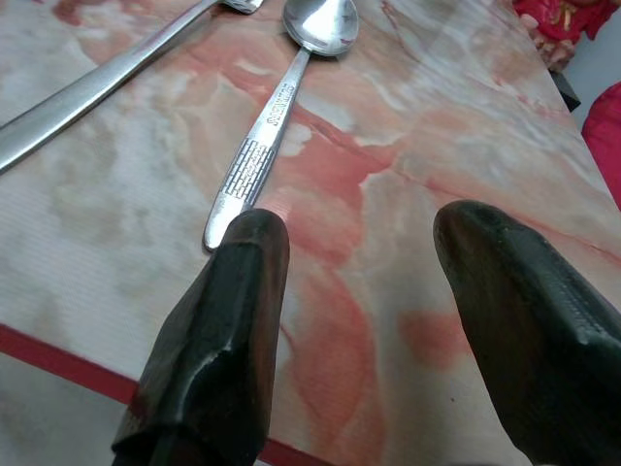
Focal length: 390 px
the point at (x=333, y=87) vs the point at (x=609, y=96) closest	the point at (x=333, y=87)
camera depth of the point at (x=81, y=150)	11.3 cm
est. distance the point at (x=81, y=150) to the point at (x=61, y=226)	2.7 cm
